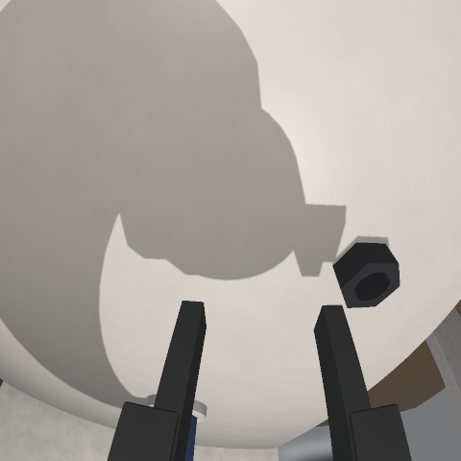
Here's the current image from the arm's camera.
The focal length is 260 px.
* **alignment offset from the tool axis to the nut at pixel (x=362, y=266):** 5.7 cm to the right; 2.1 cm up.
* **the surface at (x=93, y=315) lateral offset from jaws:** 14.6 cm to the left.
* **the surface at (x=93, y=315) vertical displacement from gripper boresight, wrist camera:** 6.1 cm down.
